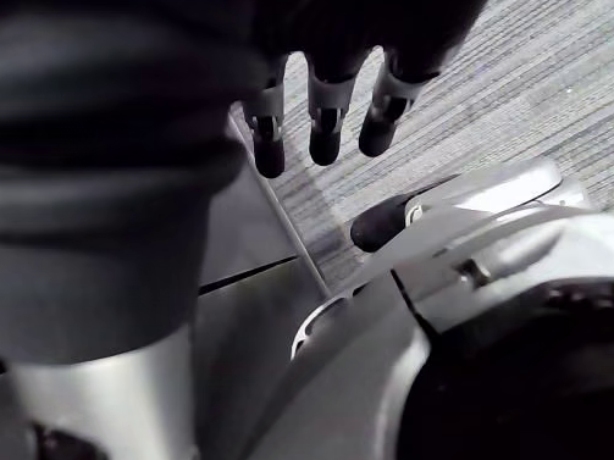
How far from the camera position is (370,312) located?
9.3 centimetres

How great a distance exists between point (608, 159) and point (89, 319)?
63.0 cm

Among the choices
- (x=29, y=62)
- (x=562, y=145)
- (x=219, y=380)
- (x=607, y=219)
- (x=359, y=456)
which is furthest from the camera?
(x=562, y=145)

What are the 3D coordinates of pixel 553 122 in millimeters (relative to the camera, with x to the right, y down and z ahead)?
(328, -143, 527)

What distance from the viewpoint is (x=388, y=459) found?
0.062 m

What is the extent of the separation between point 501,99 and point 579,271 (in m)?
0.545

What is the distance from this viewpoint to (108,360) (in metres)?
0.060

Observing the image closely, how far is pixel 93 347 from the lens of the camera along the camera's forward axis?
58 mm

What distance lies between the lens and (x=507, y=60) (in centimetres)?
53.8

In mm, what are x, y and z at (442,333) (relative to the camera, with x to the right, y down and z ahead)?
(28, 22, 79)

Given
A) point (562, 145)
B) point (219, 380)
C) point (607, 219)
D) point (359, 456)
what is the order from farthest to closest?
point (562, 145)
point (219, 380)
point (607, 219)
point (359, 456)

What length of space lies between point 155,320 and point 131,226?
21 millimetres

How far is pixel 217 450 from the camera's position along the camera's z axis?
14.1 cm

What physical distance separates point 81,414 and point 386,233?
513 millimetres

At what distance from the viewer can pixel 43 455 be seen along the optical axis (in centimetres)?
6.3

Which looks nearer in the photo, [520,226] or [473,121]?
[520,226]

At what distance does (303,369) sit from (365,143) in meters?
0.140

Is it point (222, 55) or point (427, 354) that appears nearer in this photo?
point (222, 55)

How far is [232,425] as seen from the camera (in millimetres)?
158

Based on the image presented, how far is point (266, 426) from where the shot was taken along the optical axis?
0.082m

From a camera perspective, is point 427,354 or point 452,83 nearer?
point 427,354

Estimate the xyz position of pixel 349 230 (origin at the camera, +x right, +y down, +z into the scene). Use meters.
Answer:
(0.069, 0.000, 0.609)

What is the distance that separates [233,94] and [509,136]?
573mm
